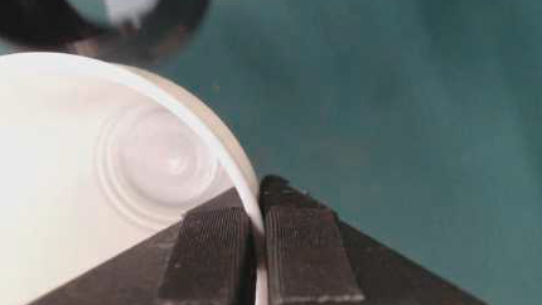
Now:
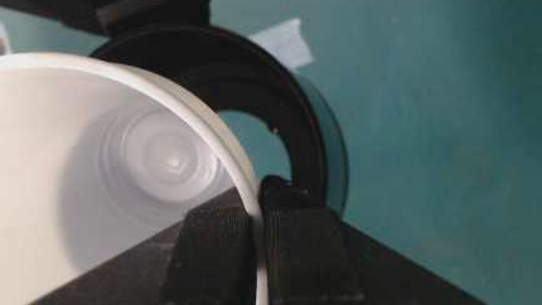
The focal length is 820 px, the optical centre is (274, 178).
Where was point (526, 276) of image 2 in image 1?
[416, 185]
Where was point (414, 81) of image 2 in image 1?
[323, 2]
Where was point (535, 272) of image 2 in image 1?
[424, 182]
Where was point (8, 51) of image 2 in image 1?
out of view
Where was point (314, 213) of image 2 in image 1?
on the gripper
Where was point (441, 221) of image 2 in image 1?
[343, 133]
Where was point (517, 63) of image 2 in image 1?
out of view
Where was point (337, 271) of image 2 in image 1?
on the gripper
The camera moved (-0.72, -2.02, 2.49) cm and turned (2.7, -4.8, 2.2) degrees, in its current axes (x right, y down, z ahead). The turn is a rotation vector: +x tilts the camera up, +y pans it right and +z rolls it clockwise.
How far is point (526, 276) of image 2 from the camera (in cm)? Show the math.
In image 1: (416, 185)
Lens distortion: small
Corrected for the turn = (416, 185) rotated by (-2.7, 4.8, -2.2) degrees = (489, 217)
Parallax in y = 217 - 276 = -59 px
Pixels from centre = 217 - 178 = 39 px
Depth = (focal length * move down - pixels from centre * move ahead) / parallax = (820 * (-2.02) - 39 * 2.49) / (-59) = (-1656.4 - 97.11) / (-59) = -1753.51 / (-59) = 29.7 cm
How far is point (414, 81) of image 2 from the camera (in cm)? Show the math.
In image 1: (323, 2)
Lens distortion: small
Corrected for the turn = (323, 2) rotated by (-2.7, 4.8, -2.2) degrees = (386, 38)
Parallax in y = 38 - 81 = -43 px
Pixels from centre = 38 - 178 = -140 px
Depth = (focal length * move down - pixels from centre * move ahead) / parallax = (820 * (-2.02) - (-140) * 2.49) / (-43) = (-1656.4 - (-348.6)) / (-43) = -1307.8 / (-43) = 30.4 cm
